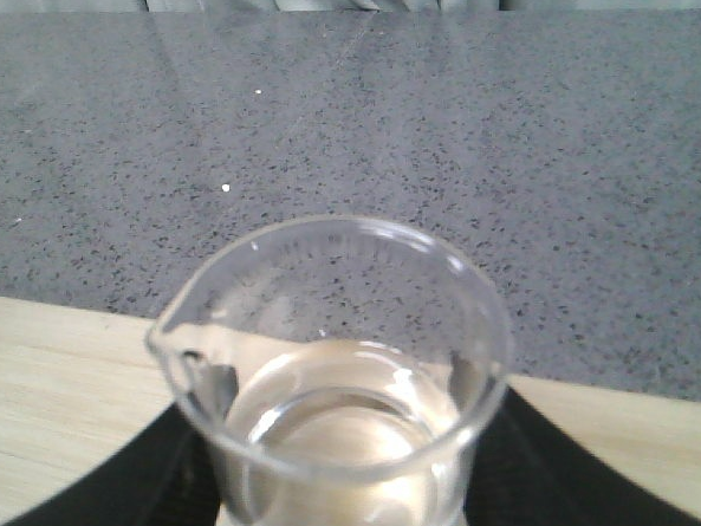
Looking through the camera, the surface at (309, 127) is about 30 centimetres away.
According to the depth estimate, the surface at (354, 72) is 34 centimetres from the camera.
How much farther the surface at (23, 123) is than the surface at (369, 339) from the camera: 15 centimetres.
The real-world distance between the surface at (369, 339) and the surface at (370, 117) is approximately 15 centimetres.
